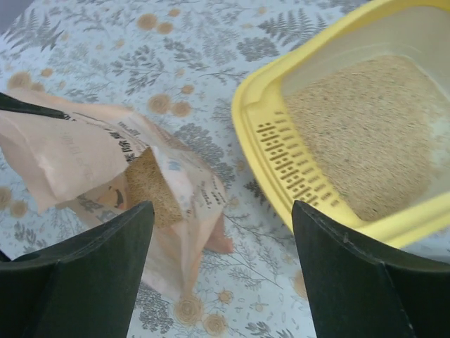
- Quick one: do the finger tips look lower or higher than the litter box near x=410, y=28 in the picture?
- Lower.
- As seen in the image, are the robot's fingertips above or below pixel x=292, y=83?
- Below.
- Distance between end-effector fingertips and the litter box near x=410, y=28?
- ~0.444 m.
